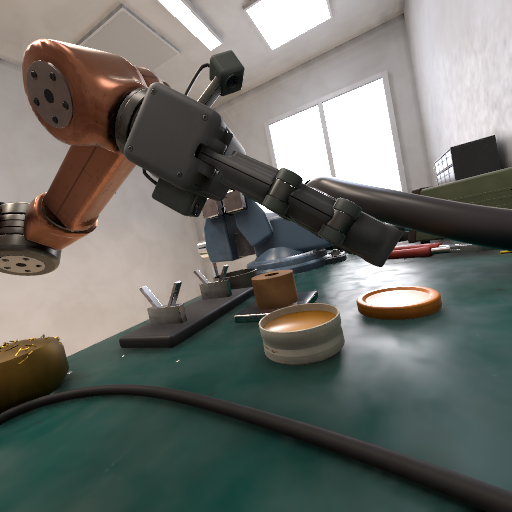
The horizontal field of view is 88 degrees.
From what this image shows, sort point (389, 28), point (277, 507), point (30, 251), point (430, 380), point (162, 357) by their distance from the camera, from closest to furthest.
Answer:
point (277, 507) < point (430, 380) < point (162, 357) < point (30, 251) < point (389, 28)

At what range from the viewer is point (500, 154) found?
1.171 meters

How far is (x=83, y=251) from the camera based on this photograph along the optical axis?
247.0 cm

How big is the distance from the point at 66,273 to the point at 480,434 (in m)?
2.820

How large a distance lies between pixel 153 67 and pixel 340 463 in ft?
10.714

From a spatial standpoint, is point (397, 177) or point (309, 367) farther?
point (397, 177)

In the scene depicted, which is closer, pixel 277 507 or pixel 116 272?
pixel 277 507

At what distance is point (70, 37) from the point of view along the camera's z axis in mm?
2081

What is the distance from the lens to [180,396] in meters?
0.139

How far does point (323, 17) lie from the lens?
2.380 metres

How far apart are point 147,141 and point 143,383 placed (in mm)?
166

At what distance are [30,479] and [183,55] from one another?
10.479ft

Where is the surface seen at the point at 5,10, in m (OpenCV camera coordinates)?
(-1.687, -1.654, 1.779)

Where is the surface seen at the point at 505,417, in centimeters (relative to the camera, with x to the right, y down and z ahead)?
(8.6, 5.5, 9.1)

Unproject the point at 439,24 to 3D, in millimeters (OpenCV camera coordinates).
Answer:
(1142, -1441, 1645)

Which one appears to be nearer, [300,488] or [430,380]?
[300,488]

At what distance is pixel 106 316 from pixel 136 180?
1600mm

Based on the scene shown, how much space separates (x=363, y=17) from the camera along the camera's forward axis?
2.526 metres

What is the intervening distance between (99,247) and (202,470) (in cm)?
295.1

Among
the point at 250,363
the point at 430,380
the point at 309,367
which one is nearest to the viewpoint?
the point at 430,380

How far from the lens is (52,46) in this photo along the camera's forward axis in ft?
0.649

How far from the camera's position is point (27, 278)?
6.753 feet

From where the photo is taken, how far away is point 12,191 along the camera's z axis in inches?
81.19
